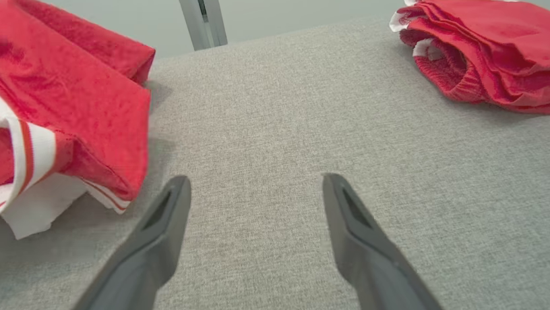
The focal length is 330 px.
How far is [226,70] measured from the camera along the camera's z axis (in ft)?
1.145

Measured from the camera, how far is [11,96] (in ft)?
0.566

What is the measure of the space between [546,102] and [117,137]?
0.284 meters

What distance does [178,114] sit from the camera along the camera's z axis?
0.289 m

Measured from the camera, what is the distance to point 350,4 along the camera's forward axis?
714mm

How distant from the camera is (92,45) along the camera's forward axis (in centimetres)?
25.6

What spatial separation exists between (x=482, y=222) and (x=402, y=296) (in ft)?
0.480

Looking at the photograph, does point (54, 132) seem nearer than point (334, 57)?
Yes

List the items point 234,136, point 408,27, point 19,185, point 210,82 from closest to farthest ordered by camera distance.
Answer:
point 19,185, point 234,136, point 408,27, point 210,82

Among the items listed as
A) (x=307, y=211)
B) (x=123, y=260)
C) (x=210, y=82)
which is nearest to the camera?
(x=123, y=260)

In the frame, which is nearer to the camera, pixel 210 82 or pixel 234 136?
pixel 234 136

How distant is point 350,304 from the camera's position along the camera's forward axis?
16.2 centimetres

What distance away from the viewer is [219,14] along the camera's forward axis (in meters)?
0.694

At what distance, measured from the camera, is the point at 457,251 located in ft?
0.578

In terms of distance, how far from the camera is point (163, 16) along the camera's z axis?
673 millimetres

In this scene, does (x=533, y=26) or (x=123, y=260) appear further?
(x=533, y=26)

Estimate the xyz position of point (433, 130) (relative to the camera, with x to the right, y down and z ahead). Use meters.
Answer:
(0.109, -0.017, 0.241)

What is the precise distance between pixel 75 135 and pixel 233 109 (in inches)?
5.27

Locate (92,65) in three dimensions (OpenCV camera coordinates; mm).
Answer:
(-121, -59, 210)

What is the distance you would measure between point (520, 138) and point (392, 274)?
0.685 feet

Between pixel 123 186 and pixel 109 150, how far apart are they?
0.081 feet

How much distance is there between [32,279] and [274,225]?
147 mm

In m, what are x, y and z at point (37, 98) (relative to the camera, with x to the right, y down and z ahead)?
(-0.139, -0.033, 0.181)
